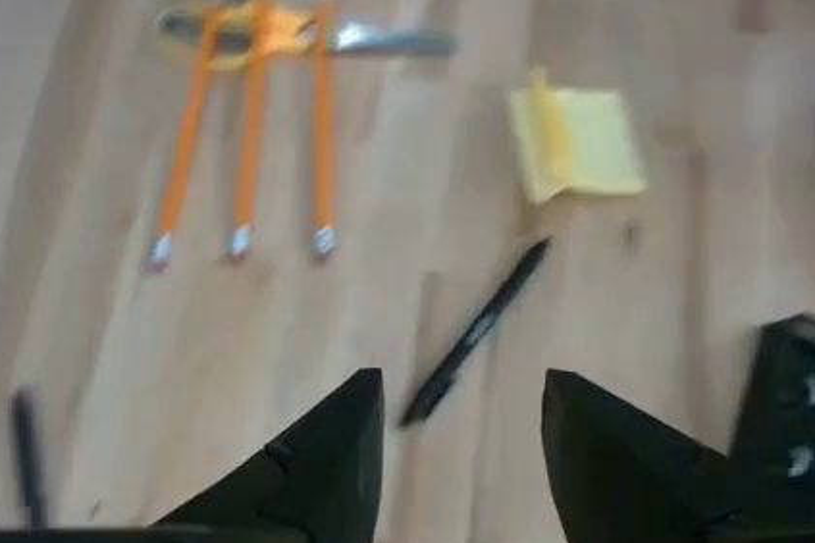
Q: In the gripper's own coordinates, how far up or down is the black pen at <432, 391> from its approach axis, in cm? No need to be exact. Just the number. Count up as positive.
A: -12
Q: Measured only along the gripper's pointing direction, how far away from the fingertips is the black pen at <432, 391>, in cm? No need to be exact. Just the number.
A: 22
